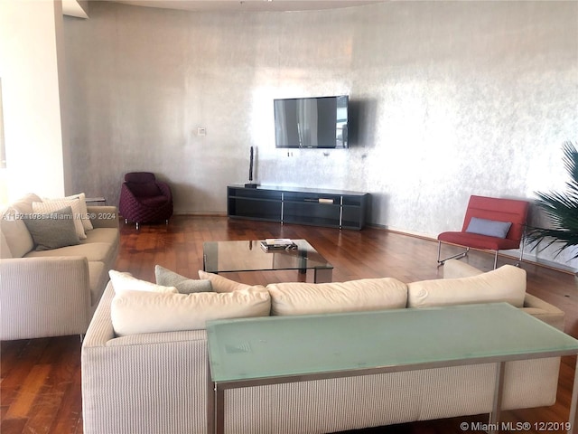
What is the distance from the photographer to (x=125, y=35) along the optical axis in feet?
24.2

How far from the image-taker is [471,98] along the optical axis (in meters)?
5.86

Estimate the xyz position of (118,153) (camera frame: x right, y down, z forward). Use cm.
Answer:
(-289, -108, 759)

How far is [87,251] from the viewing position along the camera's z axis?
11.9ft

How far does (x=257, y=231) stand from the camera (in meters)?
6.89

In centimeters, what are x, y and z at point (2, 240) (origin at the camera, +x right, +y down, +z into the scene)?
(-200, 17, 312)

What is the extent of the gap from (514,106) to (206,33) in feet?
16.5

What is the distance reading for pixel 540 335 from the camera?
5.68ft

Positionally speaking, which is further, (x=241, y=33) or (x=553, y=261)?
(x=241, y=33)

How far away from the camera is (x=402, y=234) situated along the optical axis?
22.3ft

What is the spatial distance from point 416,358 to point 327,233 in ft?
17.2

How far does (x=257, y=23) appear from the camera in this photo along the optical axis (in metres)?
7.62

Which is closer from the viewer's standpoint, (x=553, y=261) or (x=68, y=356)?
(x=68, y=356)

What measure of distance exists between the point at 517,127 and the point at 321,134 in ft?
9.53

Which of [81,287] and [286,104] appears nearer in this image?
[81,287]

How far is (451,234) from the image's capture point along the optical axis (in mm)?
4988

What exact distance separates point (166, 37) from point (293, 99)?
241 cm

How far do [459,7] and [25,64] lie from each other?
5.44 metres

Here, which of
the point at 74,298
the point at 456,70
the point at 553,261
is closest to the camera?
the point at 74,298

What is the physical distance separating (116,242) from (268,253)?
1480mm

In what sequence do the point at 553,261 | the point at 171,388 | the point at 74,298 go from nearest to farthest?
the point at 171,388, the point at 74,298, the point at 553,261

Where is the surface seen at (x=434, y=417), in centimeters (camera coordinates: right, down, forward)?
(64, 88, 197)

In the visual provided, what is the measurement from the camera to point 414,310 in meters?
1.95
